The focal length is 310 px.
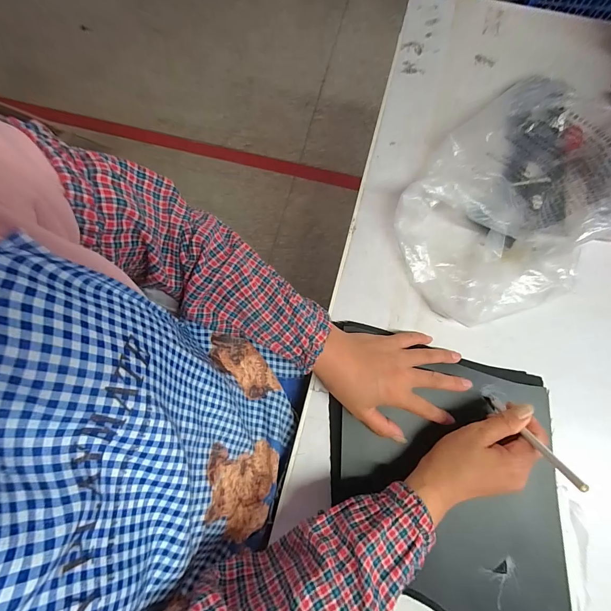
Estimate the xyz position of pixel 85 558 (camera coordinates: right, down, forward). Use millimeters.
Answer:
(-120, 140, 180)

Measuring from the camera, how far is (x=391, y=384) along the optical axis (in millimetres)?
328

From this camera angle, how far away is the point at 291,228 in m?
1.25

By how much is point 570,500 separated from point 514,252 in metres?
0.30

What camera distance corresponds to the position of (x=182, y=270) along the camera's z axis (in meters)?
0.31

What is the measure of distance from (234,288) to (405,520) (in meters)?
0.27

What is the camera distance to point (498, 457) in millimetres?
278

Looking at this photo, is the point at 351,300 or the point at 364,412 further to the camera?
the point at 351,300

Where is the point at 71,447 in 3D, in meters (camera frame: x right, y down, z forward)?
(-0.134, 0.083, 0.190)

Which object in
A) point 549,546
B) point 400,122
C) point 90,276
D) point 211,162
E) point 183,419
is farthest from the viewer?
point 211,162

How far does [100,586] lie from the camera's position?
0.593ft

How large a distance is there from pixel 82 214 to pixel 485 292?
0.42 m

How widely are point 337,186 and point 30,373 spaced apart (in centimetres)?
128.3

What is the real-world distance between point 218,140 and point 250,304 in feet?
4.36

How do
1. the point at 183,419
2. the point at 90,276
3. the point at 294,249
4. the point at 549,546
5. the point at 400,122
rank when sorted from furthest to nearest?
the point at 294,249 > the point at 400,122 > the point at 549,546 > the point at 183,419 > the point at 90,276

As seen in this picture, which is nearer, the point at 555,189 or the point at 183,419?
the point at 183,419

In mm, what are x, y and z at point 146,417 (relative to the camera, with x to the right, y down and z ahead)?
(-105, 75, 216)

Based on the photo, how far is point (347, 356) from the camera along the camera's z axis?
0.33 m

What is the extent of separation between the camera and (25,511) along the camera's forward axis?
152 millimetres

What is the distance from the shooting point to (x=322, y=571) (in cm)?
24.5

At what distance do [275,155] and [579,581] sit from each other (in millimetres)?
1462

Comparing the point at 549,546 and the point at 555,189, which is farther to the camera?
the point at 555,189

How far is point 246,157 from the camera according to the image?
4.519 feet
